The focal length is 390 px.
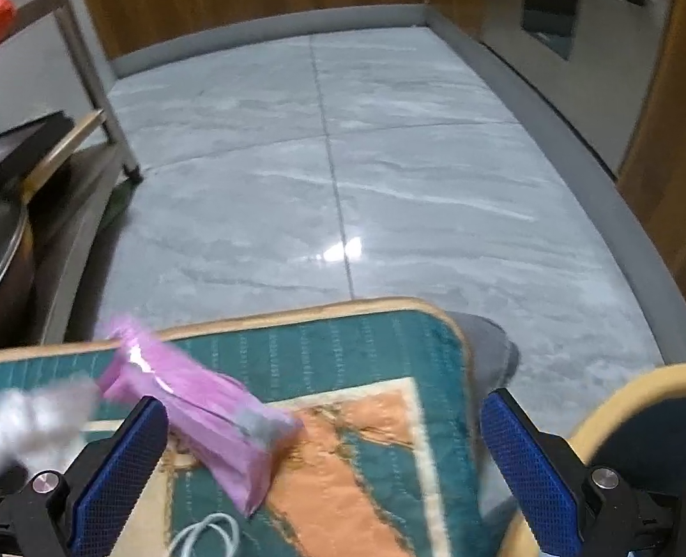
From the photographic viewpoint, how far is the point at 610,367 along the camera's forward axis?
43.1cm

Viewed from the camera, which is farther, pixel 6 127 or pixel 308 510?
pixel 6 127

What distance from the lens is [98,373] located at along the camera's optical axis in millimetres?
223

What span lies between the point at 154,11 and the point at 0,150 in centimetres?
90.3

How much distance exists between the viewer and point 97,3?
37.10 inches

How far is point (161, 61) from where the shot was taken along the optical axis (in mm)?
1203

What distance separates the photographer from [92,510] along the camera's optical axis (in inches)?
2.25

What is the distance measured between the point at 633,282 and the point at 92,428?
26.76 inches

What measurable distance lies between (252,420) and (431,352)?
0.360ft

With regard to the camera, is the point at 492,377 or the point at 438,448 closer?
the point at 438,448

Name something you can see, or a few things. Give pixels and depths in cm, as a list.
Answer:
- pink packet (210,416): 16.3 cm
- mat (376,480): 17.7 cm

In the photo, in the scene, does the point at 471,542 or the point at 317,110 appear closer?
the point at 471,542

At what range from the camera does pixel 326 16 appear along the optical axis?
117.1 cm

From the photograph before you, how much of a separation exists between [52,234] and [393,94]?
0.791 metres

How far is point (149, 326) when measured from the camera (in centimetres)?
52.1

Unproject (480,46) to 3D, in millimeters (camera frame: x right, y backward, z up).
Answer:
(366, -864, 611)

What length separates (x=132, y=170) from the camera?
2.347 feet

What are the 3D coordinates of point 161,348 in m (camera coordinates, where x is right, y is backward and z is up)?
(-0.092, -0.182, -0.035)
